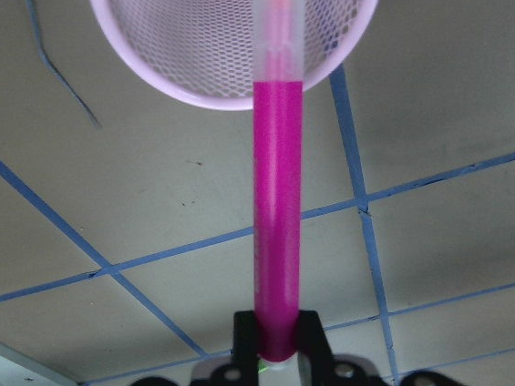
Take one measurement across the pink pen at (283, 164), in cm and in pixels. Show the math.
True size ~ 1.4 cm
Edges: (253, 164), (300, 164)
Size in the image = 300 - 253 = 47 px
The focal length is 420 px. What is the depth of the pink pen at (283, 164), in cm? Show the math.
Distance from the camera = focal length * true size / size in the image = 420 * 1.4 / 47 = 12.5 cm
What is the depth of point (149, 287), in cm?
43.0
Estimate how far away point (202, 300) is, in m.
0.460
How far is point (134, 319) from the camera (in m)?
0.477
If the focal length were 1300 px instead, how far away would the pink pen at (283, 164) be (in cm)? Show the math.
Distance from the camera = focal length * true size / size in the image = 1300 * 1.4 / 47 = 38.7 cm
